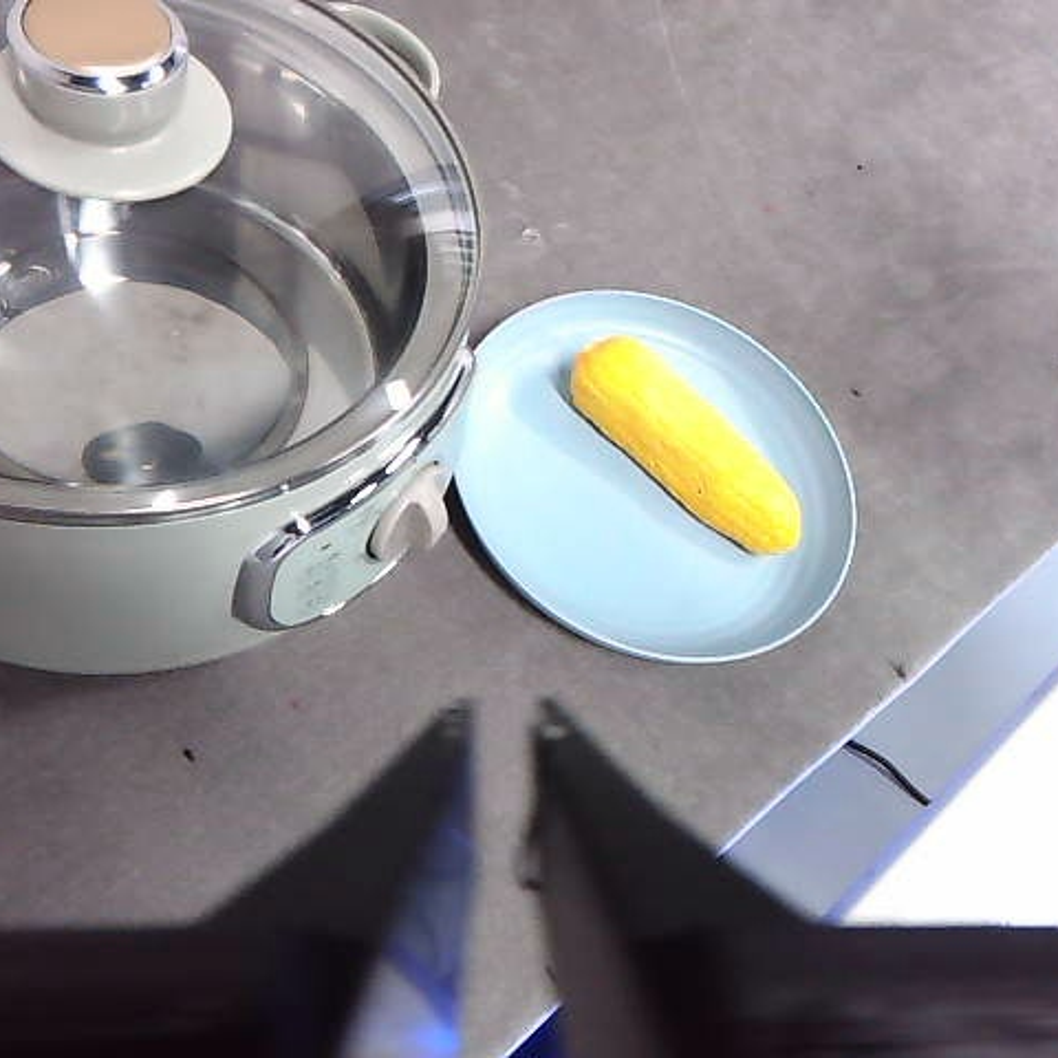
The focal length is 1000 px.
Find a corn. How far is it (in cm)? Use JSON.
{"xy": [627, 386], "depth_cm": 46.7}
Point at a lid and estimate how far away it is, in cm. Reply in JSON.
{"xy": [29, 340], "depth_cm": 39.6}
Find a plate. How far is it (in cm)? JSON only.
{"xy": [598, 545], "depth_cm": 45.5}
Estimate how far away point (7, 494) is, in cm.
26.2
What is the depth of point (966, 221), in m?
0.633
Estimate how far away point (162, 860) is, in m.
0.359
